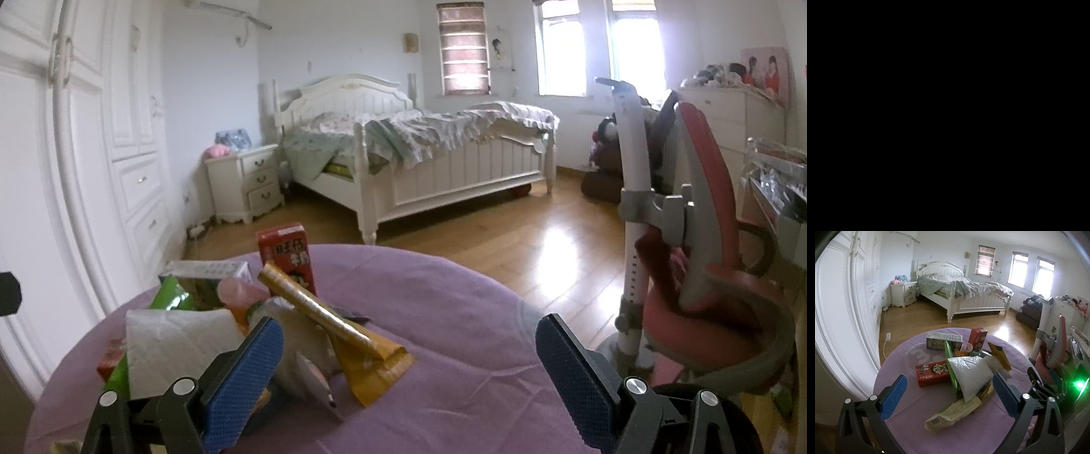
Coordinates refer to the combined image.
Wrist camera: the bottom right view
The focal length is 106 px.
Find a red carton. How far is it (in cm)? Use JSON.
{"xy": [933, 372], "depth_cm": 23.6}
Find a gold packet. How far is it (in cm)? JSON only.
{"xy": [1000, 356], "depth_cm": 25.6}
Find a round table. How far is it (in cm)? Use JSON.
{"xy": [897, 428], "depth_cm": 15.1}
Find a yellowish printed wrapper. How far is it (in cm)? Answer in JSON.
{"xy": [952, 414], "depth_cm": 16.5}
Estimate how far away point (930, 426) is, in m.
0.144
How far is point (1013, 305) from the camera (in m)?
2.995
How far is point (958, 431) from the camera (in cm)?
17.0
